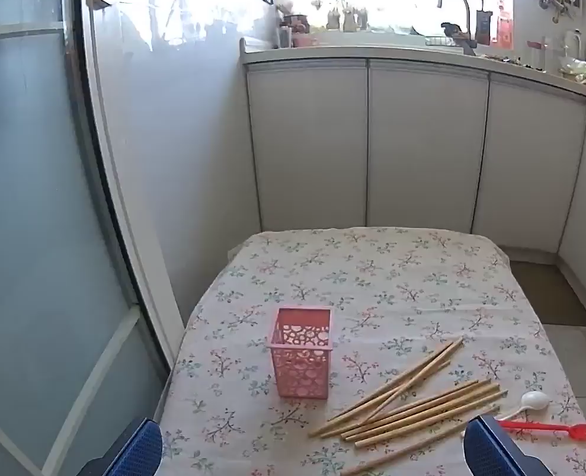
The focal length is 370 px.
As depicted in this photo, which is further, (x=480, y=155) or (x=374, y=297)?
(x=480, y=155)

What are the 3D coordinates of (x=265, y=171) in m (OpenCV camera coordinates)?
(-0.100, -0.246, 1.332)

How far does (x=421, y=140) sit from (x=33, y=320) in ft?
3.903

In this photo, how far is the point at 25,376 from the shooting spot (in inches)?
9.62

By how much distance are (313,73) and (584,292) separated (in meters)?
1.220

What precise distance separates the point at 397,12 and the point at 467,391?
168.8 cm

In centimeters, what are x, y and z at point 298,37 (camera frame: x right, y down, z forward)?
(1.0, -93.1, 149.7)

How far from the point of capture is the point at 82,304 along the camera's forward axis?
1.149 ft

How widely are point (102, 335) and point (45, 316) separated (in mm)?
101

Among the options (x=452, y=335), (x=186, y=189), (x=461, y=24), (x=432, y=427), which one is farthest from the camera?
(x=461, y=24)

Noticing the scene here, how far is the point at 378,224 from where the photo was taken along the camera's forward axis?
133.6 centimetres

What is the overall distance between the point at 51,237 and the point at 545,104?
138.0 centimetres

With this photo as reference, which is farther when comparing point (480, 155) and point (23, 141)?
point (480, 155)

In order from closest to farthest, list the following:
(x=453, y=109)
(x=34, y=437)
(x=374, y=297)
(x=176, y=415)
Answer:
(x=34, y=437), (x=176, y=415), (x=374, y=297), (x=453, y=109)

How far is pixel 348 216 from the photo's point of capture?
1346 millimetres

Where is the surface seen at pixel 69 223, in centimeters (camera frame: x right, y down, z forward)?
(-23.7, -2.7, 33.8)

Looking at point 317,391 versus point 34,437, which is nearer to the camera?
point 34,437

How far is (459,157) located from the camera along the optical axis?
1.160 m

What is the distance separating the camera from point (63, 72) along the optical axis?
0.301m

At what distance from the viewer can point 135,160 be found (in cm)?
43.2

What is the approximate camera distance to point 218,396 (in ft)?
1.503

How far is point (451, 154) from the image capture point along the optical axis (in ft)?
3.808

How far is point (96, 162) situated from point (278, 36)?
1321 mm
